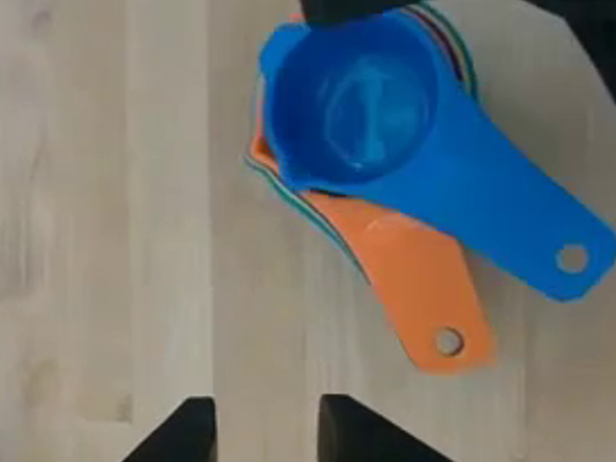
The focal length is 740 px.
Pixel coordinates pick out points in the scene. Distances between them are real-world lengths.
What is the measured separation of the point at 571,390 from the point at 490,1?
16.1 centimetres

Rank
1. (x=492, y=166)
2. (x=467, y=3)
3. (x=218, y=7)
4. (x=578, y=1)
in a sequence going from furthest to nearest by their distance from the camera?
1. (x=218, y=7)
2. (x=467, y=3)
3. (x=492, y=166)
4. (x=578, y=1)

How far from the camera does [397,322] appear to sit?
26.8 cm

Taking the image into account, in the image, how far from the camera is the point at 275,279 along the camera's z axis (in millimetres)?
344

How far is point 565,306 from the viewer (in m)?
0.304

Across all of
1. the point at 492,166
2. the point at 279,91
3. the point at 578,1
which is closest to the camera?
the point at 578,1

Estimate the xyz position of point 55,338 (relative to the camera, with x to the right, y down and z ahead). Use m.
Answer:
(-0.138, 0.058, 0.382)

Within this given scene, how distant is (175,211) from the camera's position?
1.189ft

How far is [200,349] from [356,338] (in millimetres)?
78

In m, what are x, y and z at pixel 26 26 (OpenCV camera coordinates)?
(-0.156, -0.113, 0.399)

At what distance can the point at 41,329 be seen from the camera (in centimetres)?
38.5

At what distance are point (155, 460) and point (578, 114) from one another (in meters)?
0.269

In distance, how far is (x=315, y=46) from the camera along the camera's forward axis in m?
0.278

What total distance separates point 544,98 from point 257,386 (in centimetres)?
17.4

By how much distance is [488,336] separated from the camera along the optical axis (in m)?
0.263

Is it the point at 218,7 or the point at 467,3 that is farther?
the point at 218,7

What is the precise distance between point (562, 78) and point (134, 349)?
0.229 metres

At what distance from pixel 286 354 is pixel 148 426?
8.5 cm

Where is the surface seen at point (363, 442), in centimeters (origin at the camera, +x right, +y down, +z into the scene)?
(0.6, 2.5, 8.5)

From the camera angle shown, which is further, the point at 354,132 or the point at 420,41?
the point at 354,132

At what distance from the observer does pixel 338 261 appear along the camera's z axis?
0.334m

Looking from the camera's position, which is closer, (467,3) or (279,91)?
(279,91)

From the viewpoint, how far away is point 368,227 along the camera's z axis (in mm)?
264
